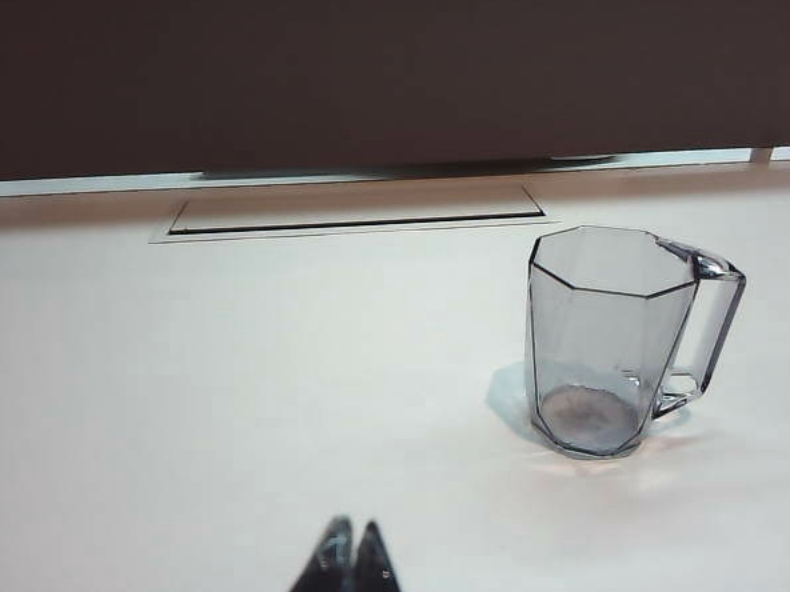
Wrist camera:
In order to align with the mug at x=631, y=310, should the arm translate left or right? right
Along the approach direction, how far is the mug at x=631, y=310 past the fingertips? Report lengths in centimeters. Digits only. 17.0
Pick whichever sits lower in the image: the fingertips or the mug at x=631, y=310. the fingertips
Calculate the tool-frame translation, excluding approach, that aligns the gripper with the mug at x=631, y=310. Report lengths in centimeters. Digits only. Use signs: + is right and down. 10.3, 5.5
